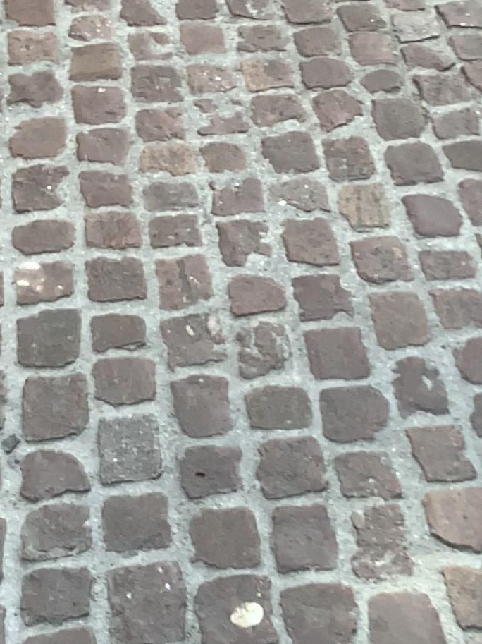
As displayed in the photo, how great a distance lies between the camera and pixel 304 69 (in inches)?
82.4

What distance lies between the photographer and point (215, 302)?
1.74m

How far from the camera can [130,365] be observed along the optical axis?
1.66 m

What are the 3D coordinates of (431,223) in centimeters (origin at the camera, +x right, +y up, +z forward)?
(32, 16, 187)

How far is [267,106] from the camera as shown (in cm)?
202

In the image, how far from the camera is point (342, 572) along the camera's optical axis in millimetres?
1472

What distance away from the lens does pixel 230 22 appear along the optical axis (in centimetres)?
217

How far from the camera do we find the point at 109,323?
67.2 inches

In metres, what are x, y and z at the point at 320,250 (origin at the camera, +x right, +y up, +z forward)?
(0.13, 0.12, 1.82)

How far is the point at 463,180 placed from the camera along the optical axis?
1934mm

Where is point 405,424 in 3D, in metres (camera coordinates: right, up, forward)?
(0.23, -0.15, 1.61)

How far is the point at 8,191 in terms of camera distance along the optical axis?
186 centimetres
